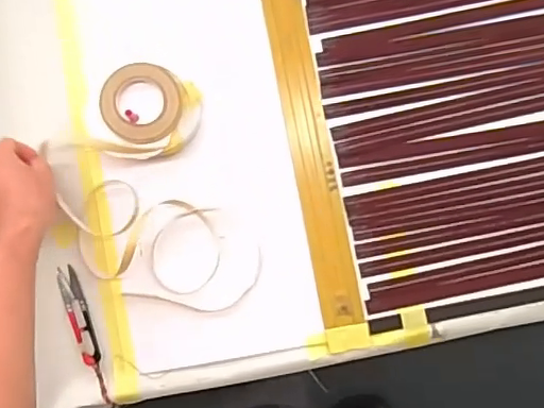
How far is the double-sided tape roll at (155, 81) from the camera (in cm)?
60.6
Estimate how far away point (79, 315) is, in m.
0.635
